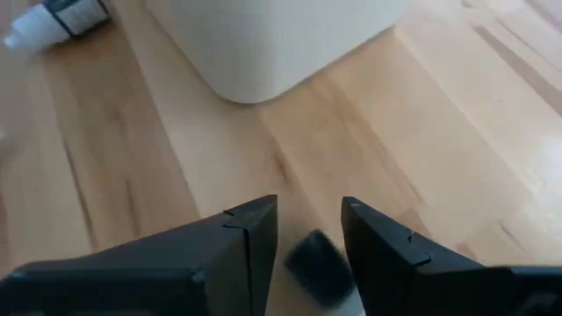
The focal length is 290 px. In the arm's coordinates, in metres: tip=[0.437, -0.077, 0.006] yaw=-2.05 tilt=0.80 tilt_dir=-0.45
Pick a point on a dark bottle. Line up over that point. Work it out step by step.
Dark bottle: at (316, 264)
Where the gripper would land: (311, 217)
Error right in the picture ≈ 0.001 m
Error up in the picture ≈ -0.020 m
Picture right, in the arm's axes = (cos(yaw), sin(yaw)) = (cos(-2.05), sin(-2.05)) = (-0.461, -0.887)
Picture up, in the arm's axes = (-sin(yaw), cos(yaw)) = (0.887, -0.461)
Move = error right · picture right + error up · picture up = 0.001 · (-0.461, -0.887) + (-0.020) · (0.887, -0.461) = (-0.018, 0.008) m
Target = tip + move = (0.437, -0.077) + (-0.018, 0.008) = (0.419, -0.069) m
Length of the move = √((-0.018)² + 0.008²) = 0.01970 m
Lined up before the move (within 0.02 m)? 0.01970 < 0.02, so yes
